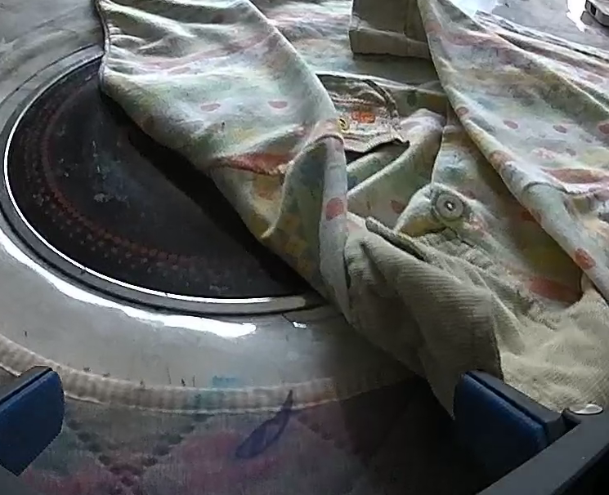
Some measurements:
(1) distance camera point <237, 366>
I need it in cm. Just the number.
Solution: 20.8
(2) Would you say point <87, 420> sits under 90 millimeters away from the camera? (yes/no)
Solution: no
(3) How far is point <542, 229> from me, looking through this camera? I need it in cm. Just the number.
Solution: 26.5
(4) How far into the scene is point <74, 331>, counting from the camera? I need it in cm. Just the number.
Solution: 21.0
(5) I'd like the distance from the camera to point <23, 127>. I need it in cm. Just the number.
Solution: 29.6
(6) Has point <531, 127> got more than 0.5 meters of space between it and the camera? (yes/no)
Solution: no
